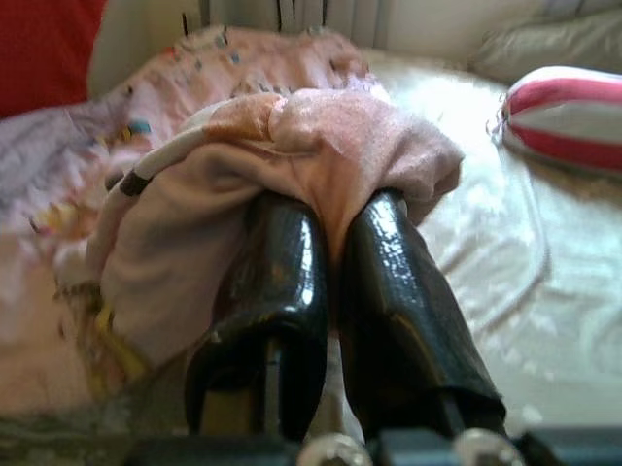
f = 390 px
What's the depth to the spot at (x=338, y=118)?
7.8 cm or so.
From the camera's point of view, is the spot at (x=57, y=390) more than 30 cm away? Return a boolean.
true
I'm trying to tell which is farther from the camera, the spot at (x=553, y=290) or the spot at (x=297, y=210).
My answer is the spot at (x=553, y=290).
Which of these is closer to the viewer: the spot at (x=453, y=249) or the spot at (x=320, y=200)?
That's the spot at (x=320, y=200).
